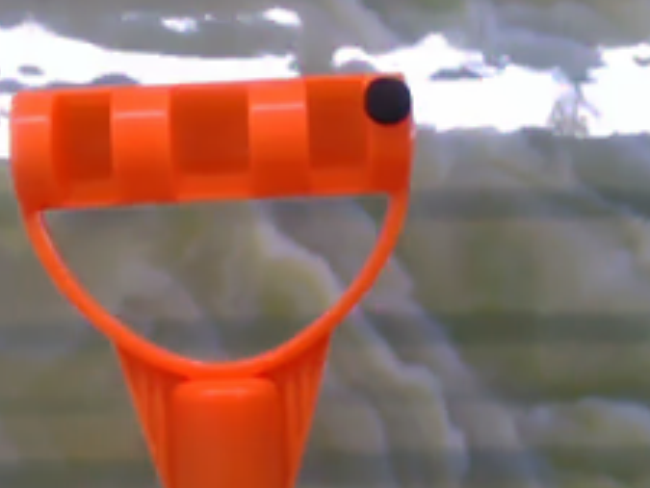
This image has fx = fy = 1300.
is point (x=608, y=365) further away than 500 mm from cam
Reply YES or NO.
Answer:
NO
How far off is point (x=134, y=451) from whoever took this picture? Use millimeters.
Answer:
352 mm.
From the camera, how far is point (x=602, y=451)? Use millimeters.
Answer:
Maybe 371 mm.
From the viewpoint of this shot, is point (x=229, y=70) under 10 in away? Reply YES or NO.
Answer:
NO
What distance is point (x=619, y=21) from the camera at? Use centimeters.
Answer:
About 42.8 cm from the camera.
